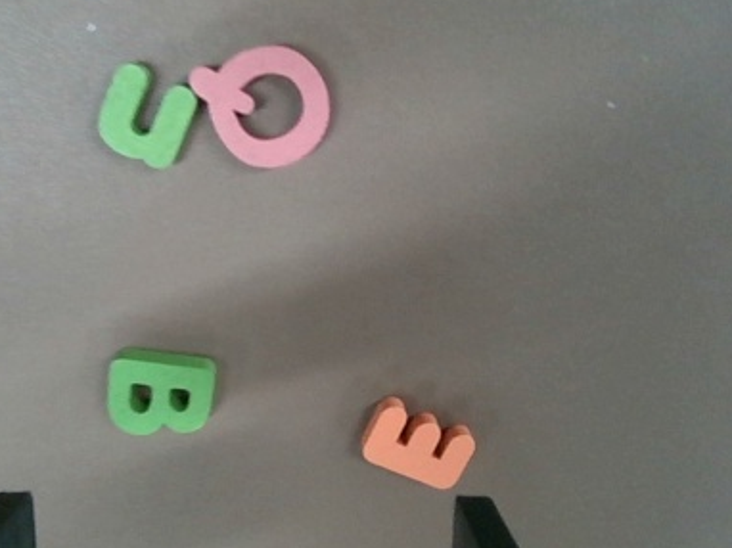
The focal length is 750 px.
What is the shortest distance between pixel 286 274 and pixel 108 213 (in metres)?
0.06

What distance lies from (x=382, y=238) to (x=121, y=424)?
97 mm

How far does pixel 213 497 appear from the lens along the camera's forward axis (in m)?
0.24

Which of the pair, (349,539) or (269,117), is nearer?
(269,117)

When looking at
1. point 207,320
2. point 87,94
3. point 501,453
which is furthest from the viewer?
point 501,453

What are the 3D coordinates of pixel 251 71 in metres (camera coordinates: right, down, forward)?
(-0.031, -0.054, 0.196)

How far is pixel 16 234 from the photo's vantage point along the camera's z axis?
20.9cm

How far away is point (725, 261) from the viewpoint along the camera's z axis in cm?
23.3

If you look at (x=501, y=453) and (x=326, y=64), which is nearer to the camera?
(x=326, y=64)

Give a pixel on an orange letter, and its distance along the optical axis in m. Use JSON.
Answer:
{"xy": [418, 441], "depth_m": 0.232}

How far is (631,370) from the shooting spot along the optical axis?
24.0cm

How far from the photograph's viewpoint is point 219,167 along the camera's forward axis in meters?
0.21

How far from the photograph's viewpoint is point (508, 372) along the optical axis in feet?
0.78

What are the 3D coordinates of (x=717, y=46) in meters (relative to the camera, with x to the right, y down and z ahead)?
(0.097, -0.063, 0.214)

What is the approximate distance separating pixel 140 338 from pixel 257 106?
79 millimetres

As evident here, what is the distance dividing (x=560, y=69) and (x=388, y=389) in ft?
0.35

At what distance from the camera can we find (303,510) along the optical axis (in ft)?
0.80

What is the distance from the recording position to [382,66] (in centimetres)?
20.6
